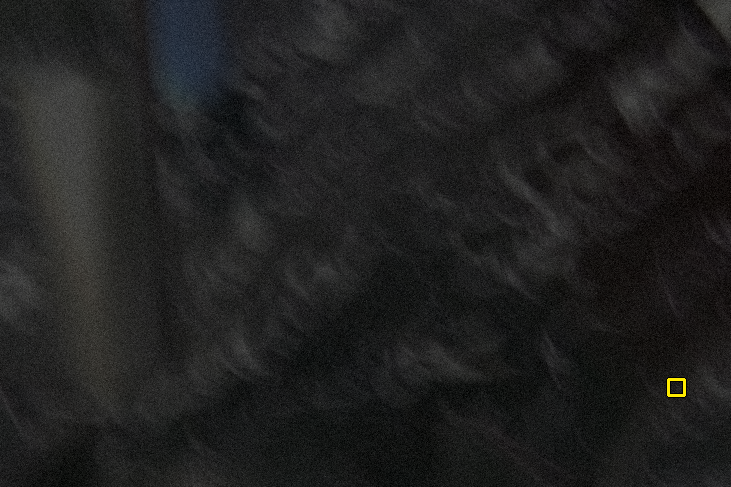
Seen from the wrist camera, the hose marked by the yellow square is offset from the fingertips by 0.191 meters right.
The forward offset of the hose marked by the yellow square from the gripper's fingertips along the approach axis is 0.103 meters.
